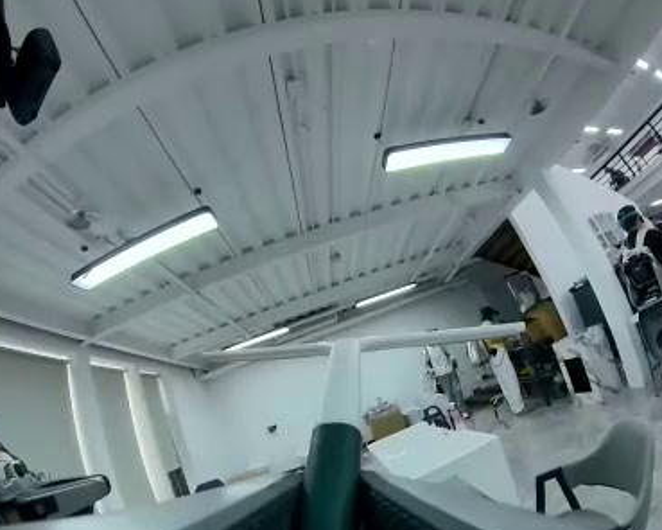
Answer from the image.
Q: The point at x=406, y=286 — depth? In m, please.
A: 4.86 m.
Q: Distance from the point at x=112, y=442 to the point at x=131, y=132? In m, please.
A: 3.49 m.
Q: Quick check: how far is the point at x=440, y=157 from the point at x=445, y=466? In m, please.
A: 2.30 m.
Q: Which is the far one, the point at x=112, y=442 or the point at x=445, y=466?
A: The point at x=112, y=442.
